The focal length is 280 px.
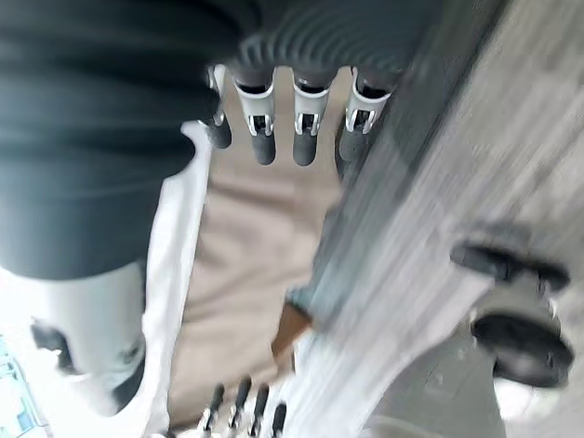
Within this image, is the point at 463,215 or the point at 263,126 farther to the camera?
the point at 463,215

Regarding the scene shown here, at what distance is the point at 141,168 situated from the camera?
6.3cm

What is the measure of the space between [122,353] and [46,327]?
26mm

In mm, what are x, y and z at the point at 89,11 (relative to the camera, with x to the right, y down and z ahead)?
(-29, -30, 40)

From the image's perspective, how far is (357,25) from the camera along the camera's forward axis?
0.062 metres

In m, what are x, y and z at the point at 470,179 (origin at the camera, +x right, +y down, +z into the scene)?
(0.341, -0.076, 0.548)

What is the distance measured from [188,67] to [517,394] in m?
0.373

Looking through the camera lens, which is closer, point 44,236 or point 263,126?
point 44,236

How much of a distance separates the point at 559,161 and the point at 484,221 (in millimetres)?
145

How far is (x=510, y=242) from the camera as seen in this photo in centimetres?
53.1

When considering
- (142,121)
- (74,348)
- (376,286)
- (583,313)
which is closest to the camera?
(142,121)

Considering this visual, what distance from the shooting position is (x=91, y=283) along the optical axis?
2.90 inches

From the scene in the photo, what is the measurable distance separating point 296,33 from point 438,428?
0.785 feet

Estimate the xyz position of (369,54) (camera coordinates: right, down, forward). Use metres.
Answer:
(0.019, -0.040, 0.070)

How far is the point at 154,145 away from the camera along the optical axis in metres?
0.062

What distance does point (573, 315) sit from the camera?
1.589ft

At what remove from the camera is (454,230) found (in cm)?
58.3

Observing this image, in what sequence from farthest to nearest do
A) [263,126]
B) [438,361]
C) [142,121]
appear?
[438,361]
[263,126]
[142,121]

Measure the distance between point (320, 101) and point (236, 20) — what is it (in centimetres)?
7.6

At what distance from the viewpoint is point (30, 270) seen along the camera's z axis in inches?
2.56

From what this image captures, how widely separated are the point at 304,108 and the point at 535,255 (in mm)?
588

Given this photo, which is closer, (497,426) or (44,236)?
(44,236)

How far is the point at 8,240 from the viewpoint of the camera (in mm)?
60
